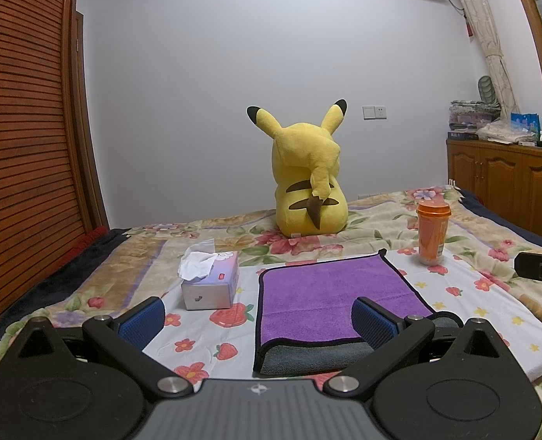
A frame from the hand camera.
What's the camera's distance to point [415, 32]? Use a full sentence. From the look of it, point [415, 32] is 5.4 ft from the camera.
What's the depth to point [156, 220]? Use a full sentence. In this image, the depth of point [156, 220] is roughly 6.3 ft.
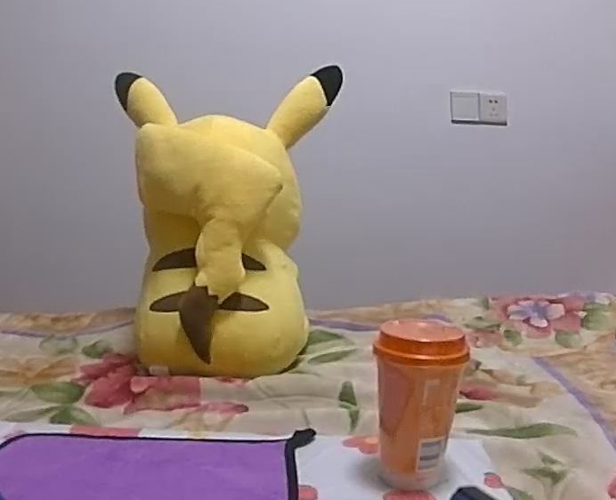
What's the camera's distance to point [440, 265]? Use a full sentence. From the look of it, point [440, 265] is 6.3 ft from the camera.
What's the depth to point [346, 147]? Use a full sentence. In this image, the depth of point [346, 147] is roughly 6.1 ft.
